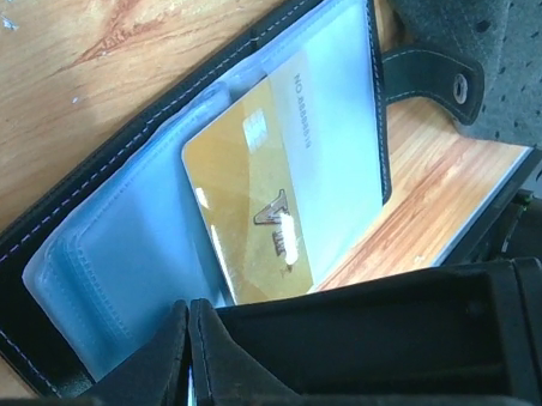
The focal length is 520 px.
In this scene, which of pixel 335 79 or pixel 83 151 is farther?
pixel 335 79

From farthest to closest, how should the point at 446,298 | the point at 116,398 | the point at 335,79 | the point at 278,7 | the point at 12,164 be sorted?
the point at 335,79 > the point at 278,7 > the point at 446,298 > the point at 12,164 > the point at 116,398

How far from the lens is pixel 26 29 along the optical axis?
98mm

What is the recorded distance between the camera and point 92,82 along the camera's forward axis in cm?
11.2

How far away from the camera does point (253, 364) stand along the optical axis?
0.09 meters

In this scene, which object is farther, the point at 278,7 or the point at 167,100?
the point at 278,7

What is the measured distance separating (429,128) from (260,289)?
13.9 centimetres

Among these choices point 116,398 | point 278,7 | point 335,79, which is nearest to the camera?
point 116,398

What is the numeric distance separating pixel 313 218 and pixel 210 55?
0.07 metres

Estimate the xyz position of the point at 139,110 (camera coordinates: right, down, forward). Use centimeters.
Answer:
(-3.2, -2.3, 12.5)

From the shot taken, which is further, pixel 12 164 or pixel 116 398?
pixel 12 164

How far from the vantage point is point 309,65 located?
158 millimetres

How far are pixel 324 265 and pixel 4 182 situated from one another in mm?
127

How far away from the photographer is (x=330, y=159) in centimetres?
18.2

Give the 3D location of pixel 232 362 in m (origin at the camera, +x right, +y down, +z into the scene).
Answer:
(-0.007, 0.029, 0.094)

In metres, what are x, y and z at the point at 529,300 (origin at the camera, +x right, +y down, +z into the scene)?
(0.053, 0.020, 0.114)

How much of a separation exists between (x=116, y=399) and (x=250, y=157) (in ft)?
0.28

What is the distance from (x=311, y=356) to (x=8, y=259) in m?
0.08

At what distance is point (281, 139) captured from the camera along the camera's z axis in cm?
15.6

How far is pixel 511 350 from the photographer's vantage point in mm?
110

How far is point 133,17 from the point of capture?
0.383ft

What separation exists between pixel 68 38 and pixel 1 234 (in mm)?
43

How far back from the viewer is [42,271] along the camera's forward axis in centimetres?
10.2
